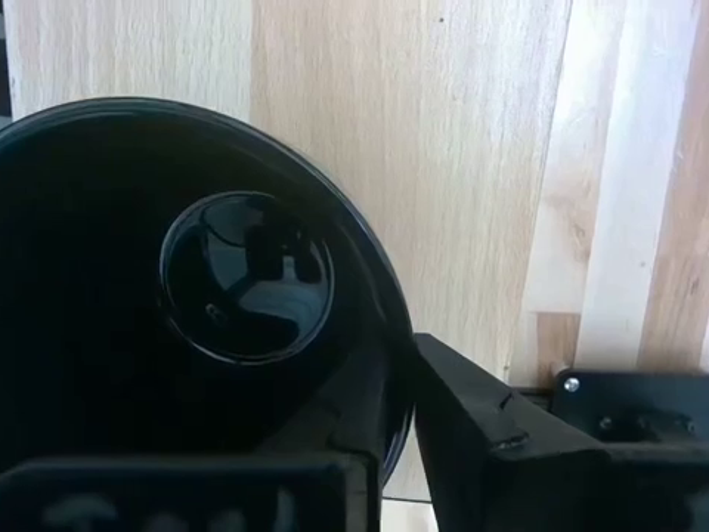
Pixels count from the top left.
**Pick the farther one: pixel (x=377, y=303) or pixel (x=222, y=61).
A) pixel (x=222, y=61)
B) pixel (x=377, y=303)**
A)

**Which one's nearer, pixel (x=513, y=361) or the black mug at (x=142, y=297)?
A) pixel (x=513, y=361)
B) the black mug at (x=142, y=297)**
B)

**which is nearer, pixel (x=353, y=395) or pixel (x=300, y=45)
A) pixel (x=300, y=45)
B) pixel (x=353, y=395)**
B)

